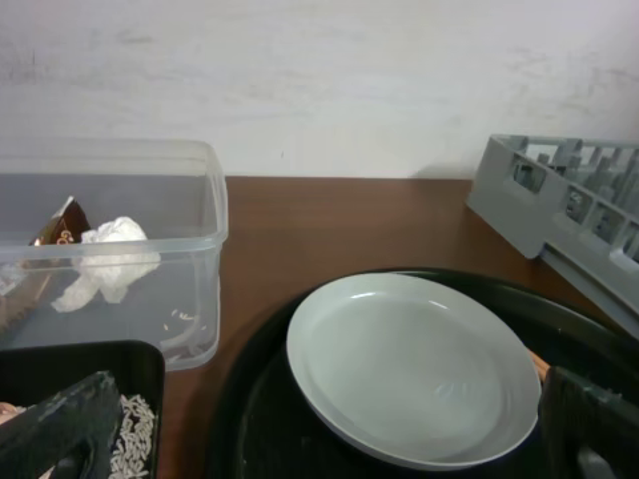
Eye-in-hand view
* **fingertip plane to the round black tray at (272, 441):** 116 mm
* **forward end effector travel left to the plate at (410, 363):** 193 mm
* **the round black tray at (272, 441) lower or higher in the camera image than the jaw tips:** lower
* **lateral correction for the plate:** right
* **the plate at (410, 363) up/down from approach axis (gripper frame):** down 166 mm
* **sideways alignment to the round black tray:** left 38 mm
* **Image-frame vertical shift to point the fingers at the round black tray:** down
